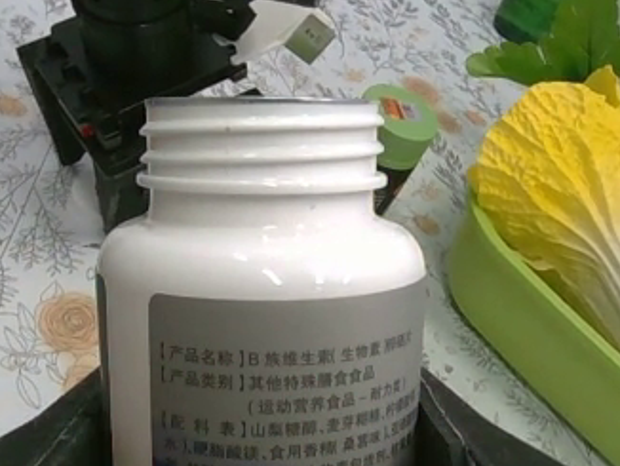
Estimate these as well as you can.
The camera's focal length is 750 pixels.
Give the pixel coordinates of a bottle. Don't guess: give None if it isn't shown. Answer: 263,447
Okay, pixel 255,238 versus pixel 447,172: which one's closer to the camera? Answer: Looks like pixel 255,238.
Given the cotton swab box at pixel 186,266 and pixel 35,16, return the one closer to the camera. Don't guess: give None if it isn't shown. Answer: None
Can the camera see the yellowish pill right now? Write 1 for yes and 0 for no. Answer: 0
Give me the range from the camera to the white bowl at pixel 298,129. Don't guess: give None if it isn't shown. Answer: None
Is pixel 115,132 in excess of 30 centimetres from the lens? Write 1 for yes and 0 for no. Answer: 1
